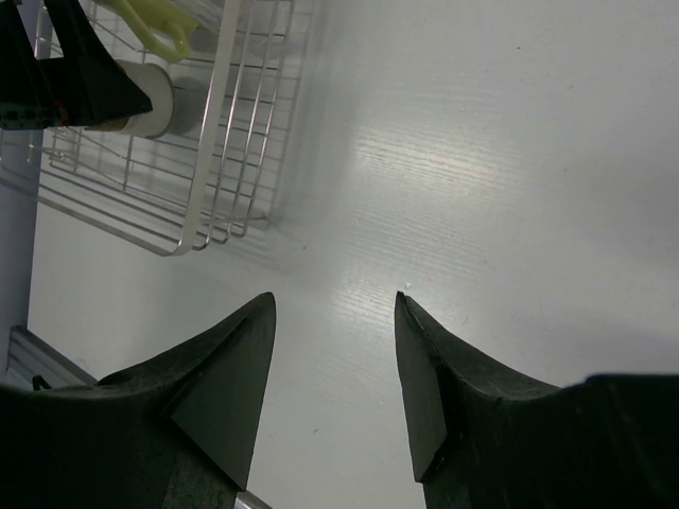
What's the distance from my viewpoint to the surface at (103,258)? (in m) Roughly 0.559 meters from the viewpoint.
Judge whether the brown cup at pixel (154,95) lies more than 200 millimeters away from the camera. yes
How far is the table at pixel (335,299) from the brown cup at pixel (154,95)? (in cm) About 26.8 centimeters apart.
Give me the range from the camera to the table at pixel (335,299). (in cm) I'd say 38.7 centimeters.
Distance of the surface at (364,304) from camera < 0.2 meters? no
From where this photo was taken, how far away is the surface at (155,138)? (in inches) The surface at (155,138) sits about 18.3 inches away.
